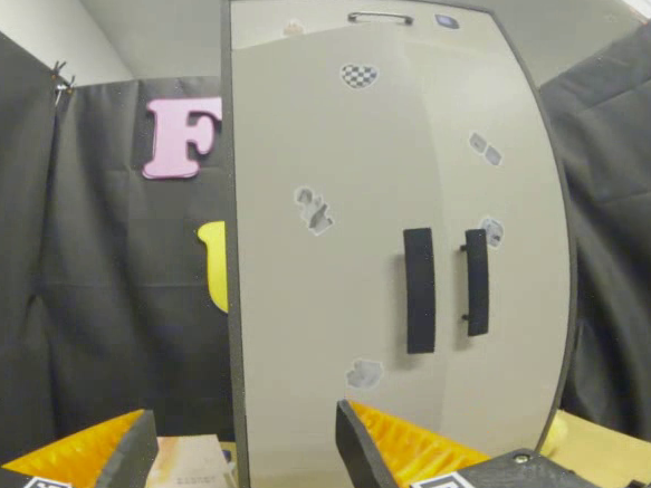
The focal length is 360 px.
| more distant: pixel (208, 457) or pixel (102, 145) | pixel (102, 145) |
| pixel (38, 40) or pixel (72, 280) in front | pixel (72, 280) |
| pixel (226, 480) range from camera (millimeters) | 562 |
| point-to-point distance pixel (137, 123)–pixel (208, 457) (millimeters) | 1164 |
